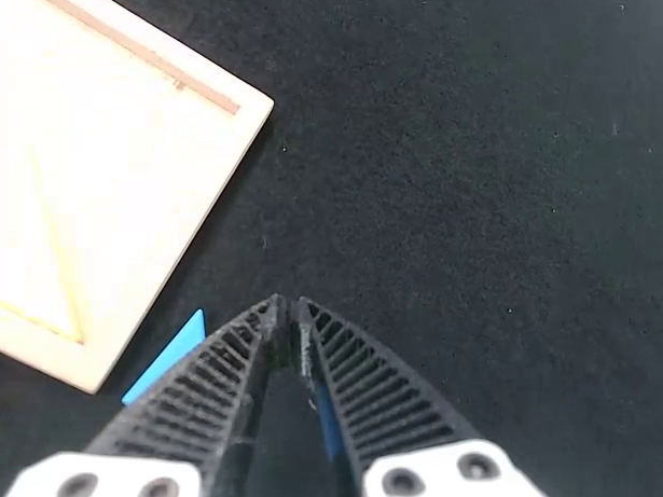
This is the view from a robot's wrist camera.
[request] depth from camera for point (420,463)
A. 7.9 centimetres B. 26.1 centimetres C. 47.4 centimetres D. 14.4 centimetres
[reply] A
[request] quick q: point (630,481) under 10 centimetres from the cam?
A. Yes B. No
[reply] B
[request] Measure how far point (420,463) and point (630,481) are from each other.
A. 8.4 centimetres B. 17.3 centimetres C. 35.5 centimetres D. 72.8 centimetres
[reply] B
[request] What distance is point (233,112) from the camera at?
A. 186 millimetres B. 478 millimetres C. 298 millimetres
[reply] A
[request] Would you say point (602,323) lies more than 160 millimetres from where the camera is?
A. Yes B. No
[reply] A
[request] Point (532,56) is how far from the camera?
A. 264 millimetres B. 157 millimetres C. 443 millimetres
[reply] A
